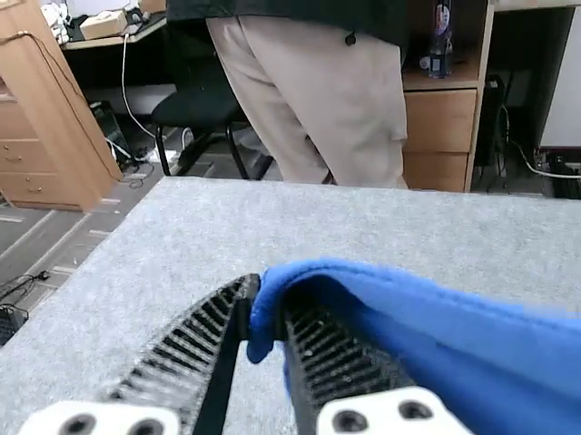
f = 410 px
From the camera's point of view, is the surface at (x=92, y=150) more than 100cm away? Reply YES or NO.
YES
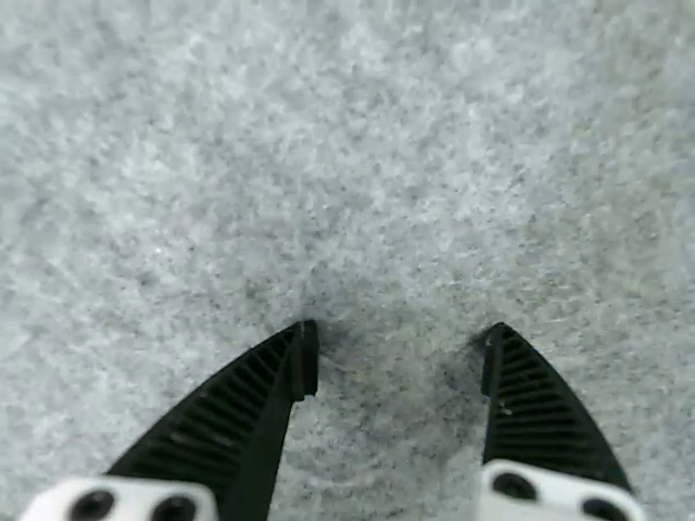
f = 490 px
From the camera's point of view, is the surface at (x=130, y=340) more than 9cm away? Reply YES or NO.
YES
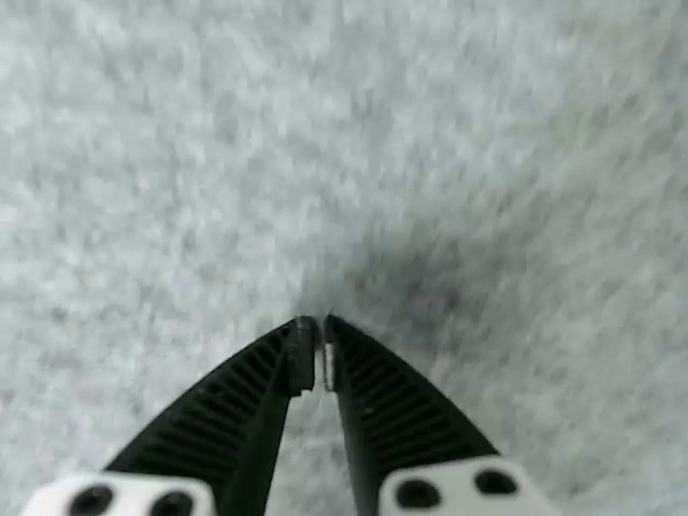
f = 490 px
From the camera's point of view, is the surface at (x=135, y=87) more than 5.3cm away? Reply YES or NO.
YES
